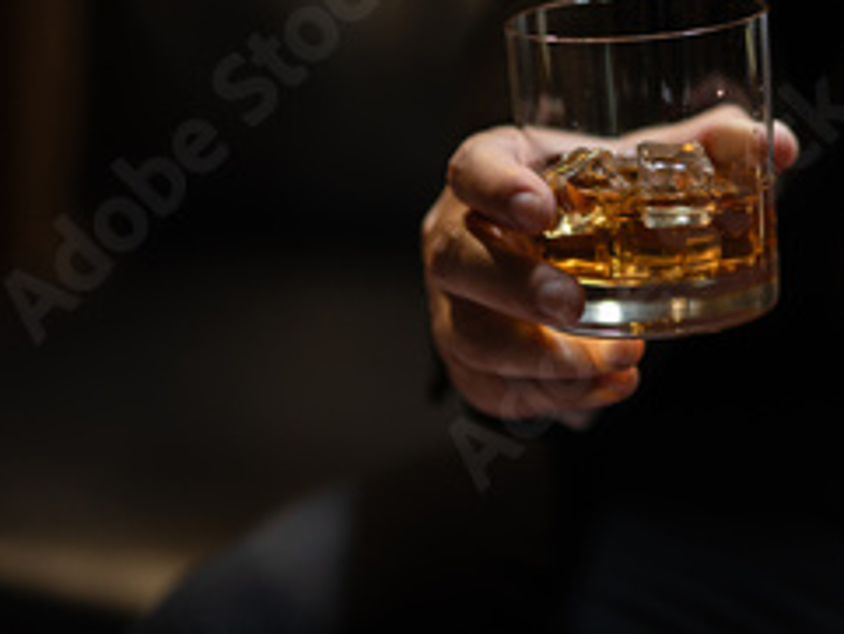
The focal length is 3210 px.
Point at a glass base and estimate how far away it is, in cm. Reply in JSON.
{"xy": [674, 309], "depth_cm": 96.3}
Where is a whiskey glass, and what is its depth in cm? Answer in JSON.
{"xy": [653, 155], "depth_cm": 96.0}
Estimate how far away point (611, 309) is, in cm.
96.9
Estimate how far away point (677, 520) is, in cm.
123.2
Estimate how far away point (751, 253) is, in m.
0.977
